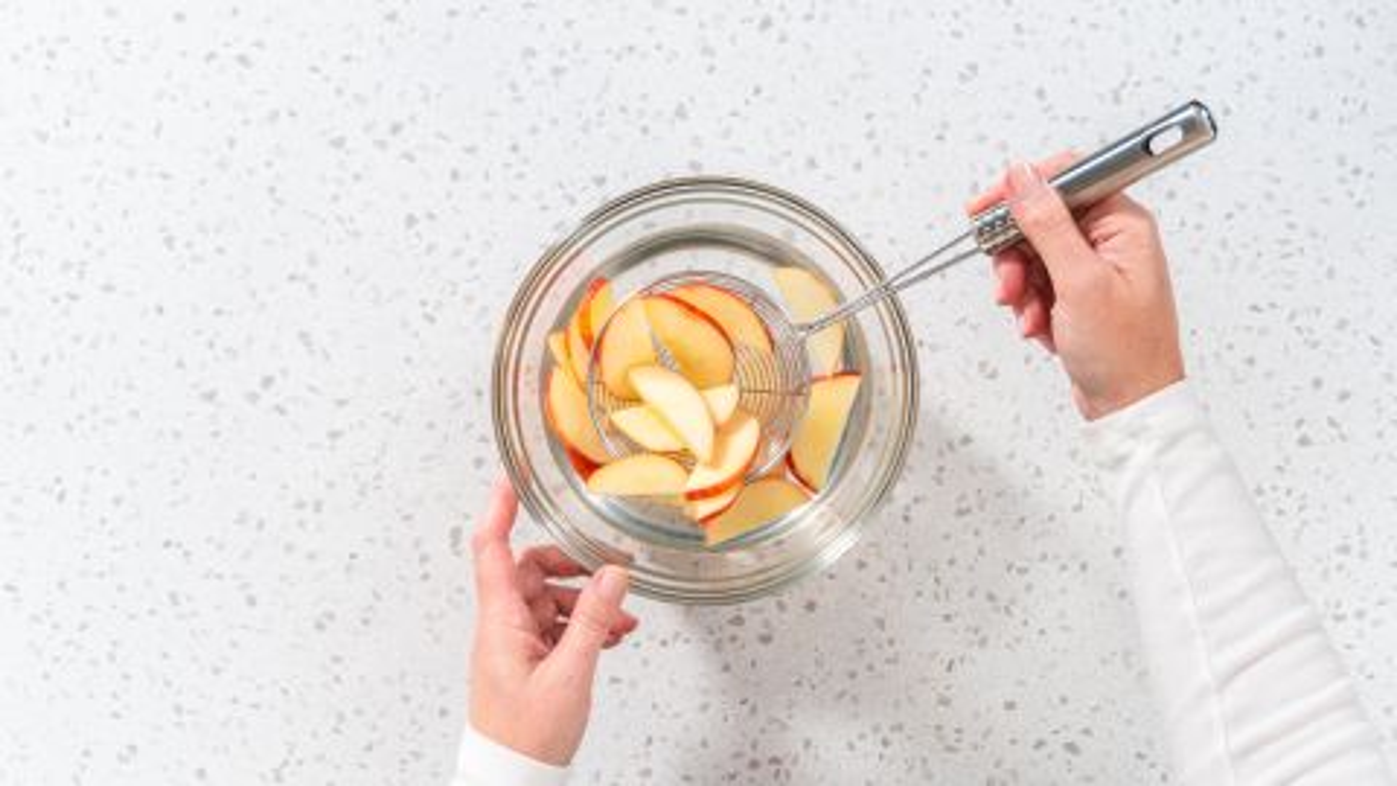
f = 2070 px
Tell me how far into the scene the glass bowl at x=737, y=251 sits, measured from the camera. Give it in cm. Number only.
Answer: 112.2
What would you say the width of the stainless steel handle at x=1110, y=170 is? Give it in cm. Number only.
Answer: 2.1
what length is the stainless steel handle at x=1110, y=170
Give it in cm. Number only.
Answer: 12.9
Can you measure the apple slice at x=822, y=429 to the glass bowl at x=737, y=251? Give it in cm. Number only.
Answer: 11.0
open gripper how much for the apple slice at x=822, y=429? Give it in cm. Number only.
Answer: 2.3
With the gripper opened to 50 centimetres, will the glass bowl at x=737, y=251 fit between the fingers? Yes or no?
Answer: yes
